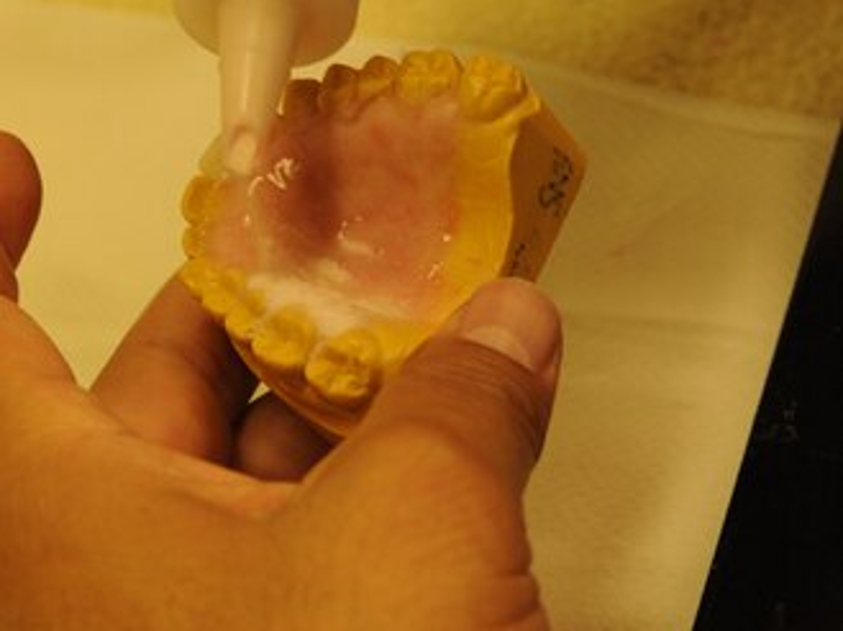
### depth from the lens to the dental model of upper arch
448mm

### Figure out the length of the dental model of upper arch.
70mm

